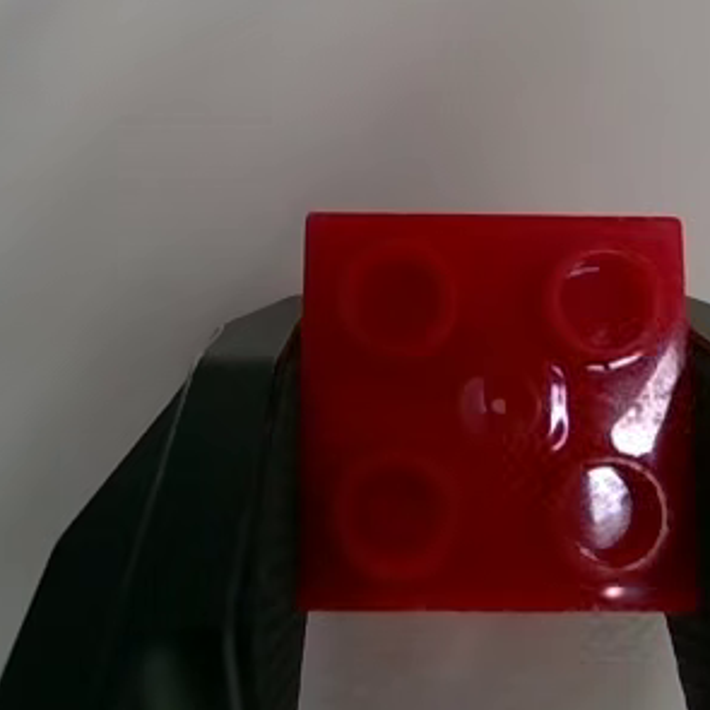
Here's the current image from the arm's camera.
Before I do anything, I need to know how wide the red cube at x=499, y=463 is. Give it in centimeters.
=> 3.1 cm
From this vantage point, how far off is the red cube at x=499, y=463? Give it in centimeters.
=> 7.4 cm
